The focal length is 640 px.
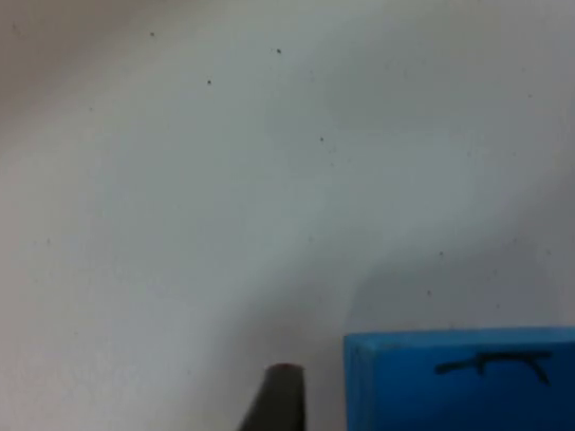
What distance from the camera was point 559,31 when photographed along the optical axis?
15.8 cm

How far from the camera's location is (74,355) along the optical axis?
14.4 cm

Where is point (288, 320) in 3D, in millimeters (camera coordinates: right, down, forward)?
(0, 24, 146)

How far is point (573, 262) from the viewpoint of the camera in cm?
14.9

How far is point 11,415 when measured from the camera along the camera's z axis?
14.1 centimetres

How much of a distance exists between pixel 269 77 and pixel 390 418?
90 mm

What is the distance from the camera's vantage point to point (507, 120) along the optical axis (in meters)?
0.15

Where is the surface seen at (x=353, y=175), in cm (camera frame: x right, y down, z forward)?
(1.6, -0.9, 15.2)

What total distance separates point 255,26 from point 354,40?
0.95 inches

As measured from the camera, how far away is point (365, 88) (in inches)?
6.10

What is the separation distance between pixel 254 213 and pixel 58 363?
55 mm

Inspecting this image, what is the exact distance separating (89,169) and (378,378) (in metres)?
0.09

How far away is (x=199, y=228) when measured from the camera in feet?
0.49

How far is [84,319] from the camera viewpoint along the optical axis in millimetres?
145

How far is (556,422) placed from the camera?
95mm

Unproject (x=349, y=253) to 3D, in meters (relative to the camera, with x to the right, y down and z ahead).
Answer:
(0.014, 0.009, 0.149)

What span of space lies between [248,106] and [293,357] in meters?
0.06

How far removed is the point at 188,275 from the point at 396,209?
0.166 ft
